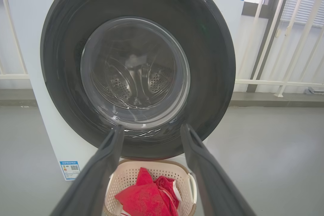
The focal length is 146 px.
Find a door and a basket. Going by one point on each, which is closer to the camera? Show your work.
Door: pixel (215, 75), depth: about 32.7 cm
Basket: pixel (128, 164), depth: about 55.6 cm
Depths: 32.7 < 55.6
Closer: door
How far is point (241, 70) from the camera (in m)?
1.49
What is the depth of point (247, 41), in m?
1.36
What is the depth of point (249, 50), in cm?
140.5
